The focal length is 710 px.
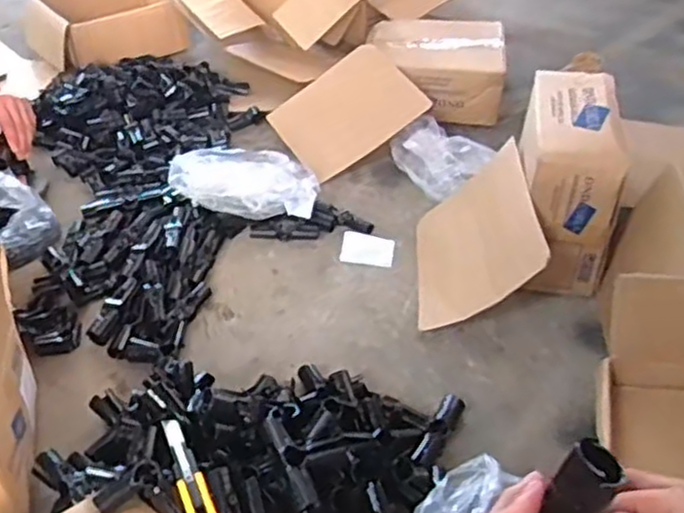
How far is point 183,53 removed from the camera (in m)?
2.008

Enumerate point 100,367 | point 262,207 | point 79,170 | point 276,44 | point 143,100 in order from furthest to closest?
point 276,44
point 143,100
point 79,170
point 262,207
point 100,367

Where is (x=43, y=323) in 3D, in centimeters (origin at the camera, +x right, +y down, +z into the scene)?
(-50.1, 11.1, 117.1)

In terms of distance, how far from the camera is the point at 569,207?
3.778 ft

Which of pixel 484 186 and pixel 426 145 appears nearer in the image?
pixel 484 186

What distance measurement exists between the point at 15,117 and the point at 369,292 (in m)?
0.704

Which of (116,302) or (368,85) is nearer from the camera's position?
(116,302)

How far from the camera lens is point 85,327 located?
1164 mm

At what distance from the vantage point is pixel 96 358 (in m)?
1.136

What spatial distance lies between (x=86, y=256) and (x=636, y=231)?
3.192 ft

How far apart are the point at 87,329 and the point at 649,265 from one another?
89.3cm

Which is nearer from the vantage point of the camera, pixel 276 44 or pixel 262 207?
pixel 262 207

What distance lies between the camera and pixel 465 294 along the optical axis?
1.193 meters

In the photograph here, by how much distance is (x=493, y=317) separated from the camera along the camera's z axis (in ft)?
4.011

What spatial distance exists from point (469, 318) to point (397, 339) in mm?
127

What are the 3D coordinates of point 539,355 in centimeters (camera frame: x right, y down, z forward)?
(32.0, 16.0, 117.7)

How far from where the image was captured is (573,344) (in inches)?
47.38

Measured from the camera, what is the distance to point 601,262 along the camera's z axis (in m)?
1.231

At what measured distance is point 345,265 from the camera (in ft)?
4.376

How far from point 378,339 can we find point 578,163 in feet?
1.384

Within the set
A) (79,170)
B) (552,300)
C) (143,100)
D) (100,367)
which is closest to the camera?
(100,367)

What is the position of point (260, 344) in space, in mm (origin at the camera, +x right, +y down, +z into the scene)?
(-138, 147, 1192)

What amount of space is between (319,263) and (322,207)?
0.142 meters
